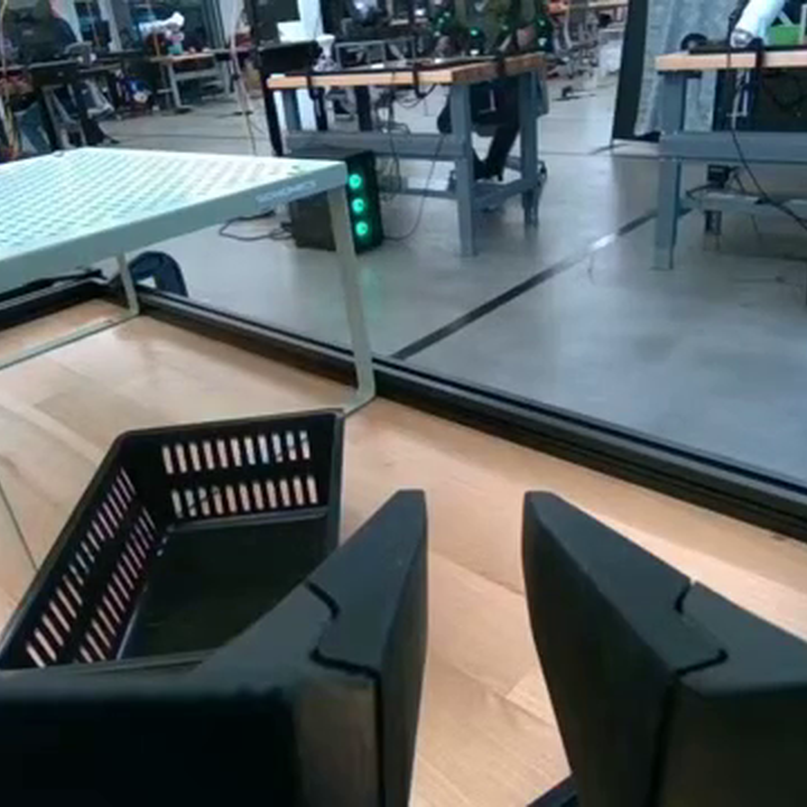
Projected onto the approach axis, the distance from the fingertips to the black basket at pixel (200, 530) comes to 22.7 cm.
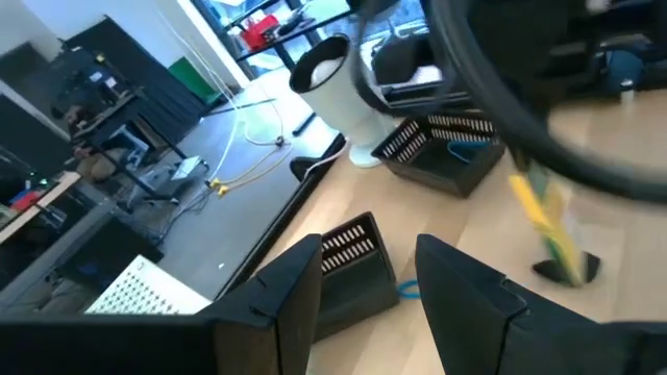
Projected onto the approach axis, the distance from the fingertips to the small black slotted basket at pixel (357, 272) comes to 26.1 cm.
